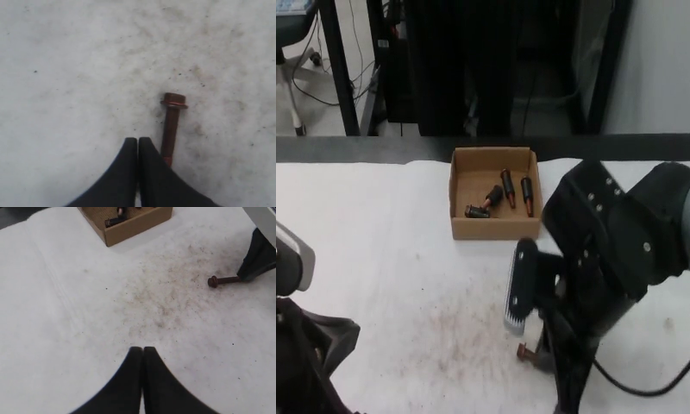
Camera-to-point <232, 86> range, in centimeters? Leave out the unit. 16.5
In three-dimensional space, how far apart are the brown bolt @ <171, 127> and point <181, 95>, in centimeters? Leave out the unit. 2.4
How far from the camera would you say the brown bolt @ <171, 127> is, in centimeters? Leave out the unit. 15.2
How far is point <232, 86> from point <114, 61>, in centimeters? Leave out the unit. 9.3
how far away is point <89, 98> from the camera in this shot
[centimeters] Leave out the unit. 16.0
